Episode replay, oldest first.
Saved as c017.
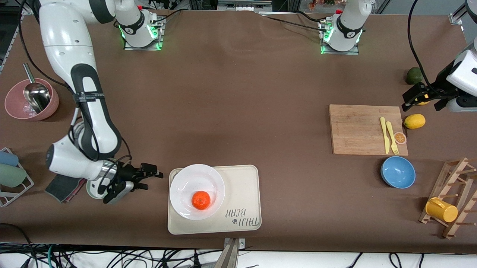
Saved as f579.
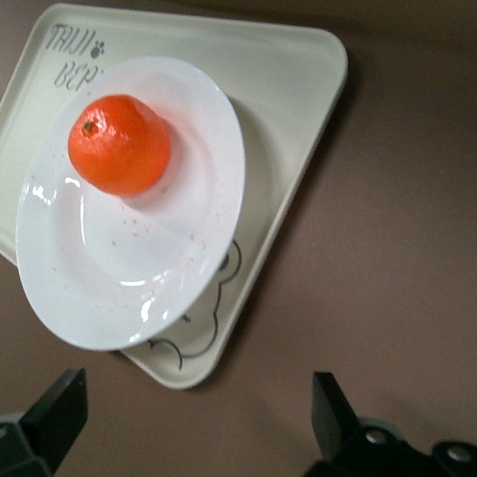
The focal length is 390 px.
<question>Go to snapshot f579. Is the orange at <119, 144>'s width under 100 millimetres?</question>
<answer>Yes.</answer>
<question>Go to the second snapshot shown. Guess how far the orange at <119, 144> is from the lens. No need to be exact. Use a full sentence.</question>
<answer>The orange at <119, 144> lies at roughly 257 millimetres from the camera.</answer>
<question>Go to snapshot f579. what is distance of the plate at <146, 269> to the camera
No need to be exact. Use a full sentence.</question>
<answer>As far as I can tell, the plate at <146, 269> is 290 millimetres from the camera.</answer>
